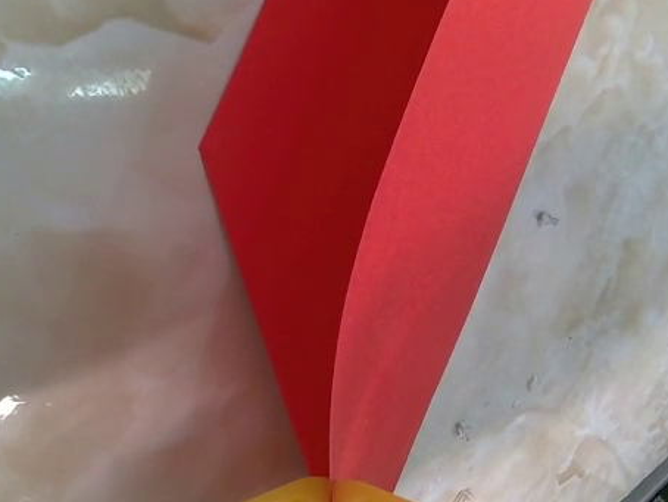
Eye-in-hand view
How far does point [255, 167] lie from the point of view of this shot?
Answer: Depth: 11.0 cm.
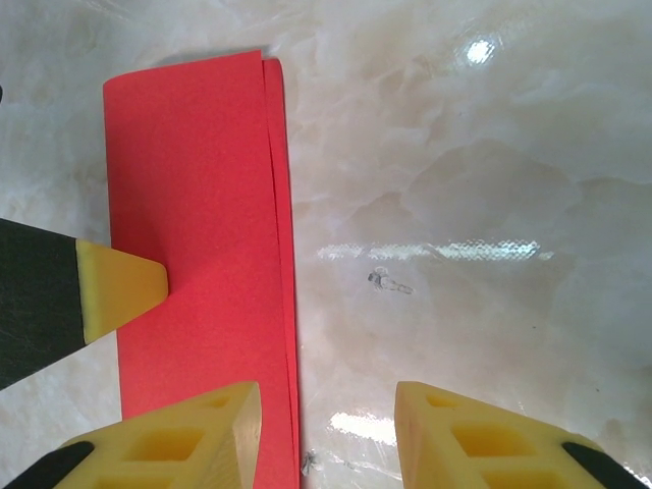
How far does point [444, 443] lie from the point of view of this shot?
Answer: Depth: 6.3 cm.
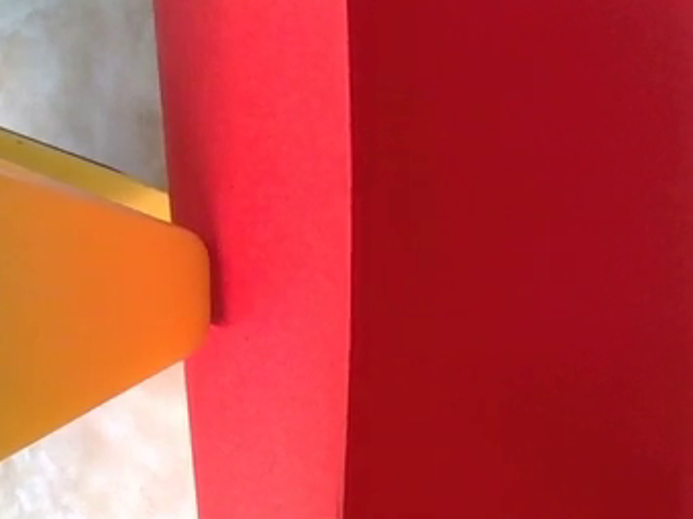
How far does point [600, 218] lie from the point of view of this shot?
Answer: Depth: 10.5 cm.
